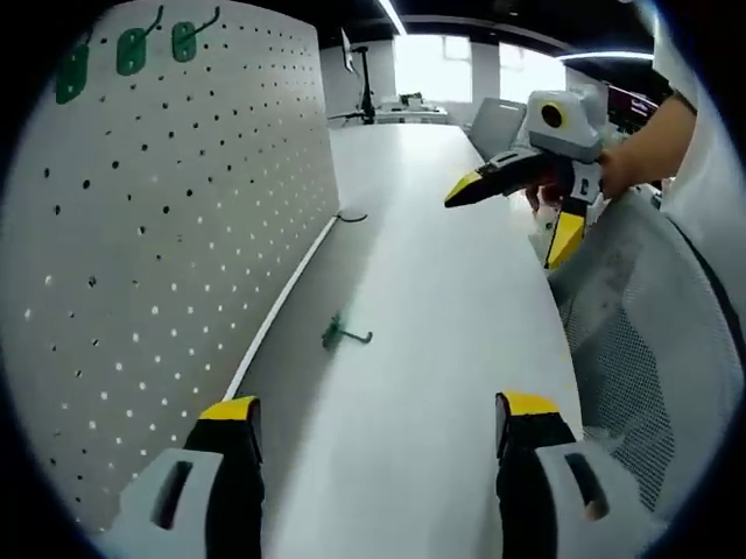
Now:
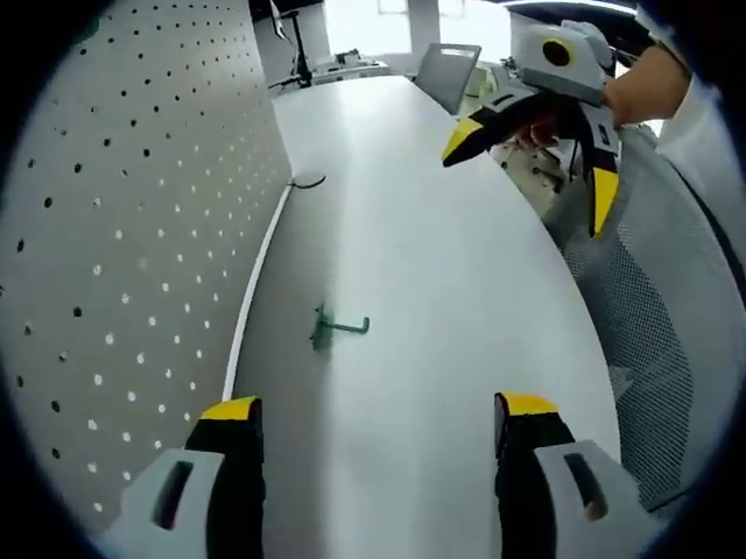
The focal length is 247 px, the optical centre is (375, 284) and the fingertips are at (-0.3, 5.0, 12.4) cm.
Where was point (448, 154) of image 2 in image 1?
[449, 197]
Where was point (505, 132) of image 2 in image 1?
[507, 186]
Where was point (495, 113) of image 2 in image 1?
[497, 169]
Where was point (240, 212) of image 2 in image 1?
[281, 234]
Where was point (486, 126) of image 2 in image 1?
[485, 178]
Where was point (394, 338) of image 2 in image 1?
[394, 349]
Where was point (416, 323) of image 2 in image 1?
[412, 342]
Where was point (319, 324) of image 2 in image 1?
[331, 328]
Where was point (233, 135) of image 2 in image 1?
[288, 156]
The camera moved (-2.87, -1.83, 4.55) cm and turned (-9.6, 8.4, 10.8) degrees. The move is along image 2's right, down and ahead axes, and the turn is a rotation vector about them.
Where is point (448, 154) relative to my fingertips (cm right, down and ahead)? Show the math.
In image 1: (449, 197)
Lens distortion: too large to triangulate
Depth by eye ~ 16.8 cm
Right of the camera ~ 5.7 cm
Down from the camera ~ -10.2 cm
From the fingertips = (right, down, depth) - fingertips = (5.7, -10.2, 16.8) - (-0.3, 5.0, 12.4) = (6.0, -15.2, 4.4) cm
Would the fingertips close on that exact spot? no
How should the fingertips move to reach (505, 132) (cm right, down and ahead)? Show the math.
In image 1: (507, 186)
Lens distortion: too large to triangulate
Depth by eye ~ 15.3 cm
Right of the camera ~ 10.6 cm
Down from the camera ~ -12.5 cm
From the fingertips = (right, down, depth) - fingertips = (10.6, -12.5, 15.3) - (-0.3, 5.0, 12.4) = (10.9, -17.5, 2.9) cm
Would the fingertips close on that exact spot? no
